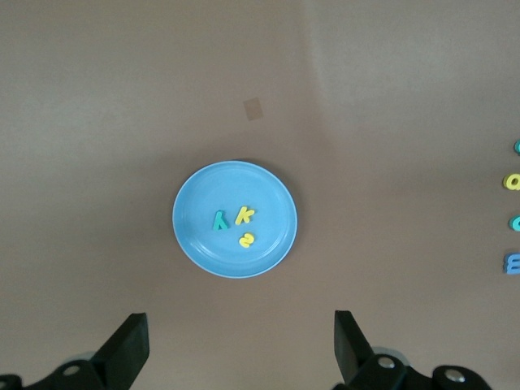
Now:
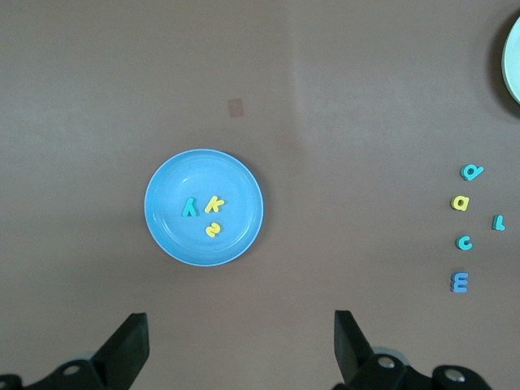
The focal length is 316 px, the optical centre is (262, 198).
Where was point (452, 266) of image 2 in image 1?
[505, 248]
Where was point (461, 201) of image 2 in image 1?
[515, 180]
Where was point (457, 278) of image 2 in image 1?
[511, 260]
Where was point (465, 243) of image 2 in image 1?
[519, 224]
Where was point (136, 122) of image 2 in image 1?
[149, 139]
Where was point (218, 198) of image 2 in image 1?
[247, 208]
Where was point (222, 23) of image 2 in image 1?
[225, 13]
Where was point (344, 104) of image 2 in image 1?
[375, 88]
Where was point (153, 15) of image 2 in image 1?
[146, 15]
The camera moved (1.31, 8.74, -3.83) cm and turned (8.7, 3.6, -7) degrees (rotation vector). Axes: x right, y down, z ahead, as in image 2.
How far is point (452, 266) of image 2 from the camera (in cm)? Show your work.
In image 1: (505, 248)
Lens distortion: small
Corrected for the turn = (505, 248) rotated by (-8.7, -3.6, 7) degrees = (474, 324)
Disparity in y = 324 - 266 = 58 px
Pixels from centre = 324 - 198 = 126 px
Depth = (focal length * move down - pixels from centre * move ahead) / disparity = (316 * 8.74 - 126 * (-3.83)) / 58 = (2761.84 - (-482.58)) / 58 = 3244.42 / 58 = 55.9 cm
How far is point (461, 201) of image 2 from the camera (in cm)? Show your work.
In image 1: (515, 180)
Lens distortion: small
Corrected for the turn = (515, 180) rotated by (-8.7, -3.6, 7) degrees = (484, 256)
Disparity in y = 256 - 201 = 55 px
Pixels from centre = 256 - 198 = 58 px
Depth = (focal length * move down - pixels from centre * move ahead) / disparity = (316 * 8.74 - 58 * (-3.83)) / 55 = (2761.84 - (-222.14)) / 55 = 2983.98 / 55 = 54.3 cm
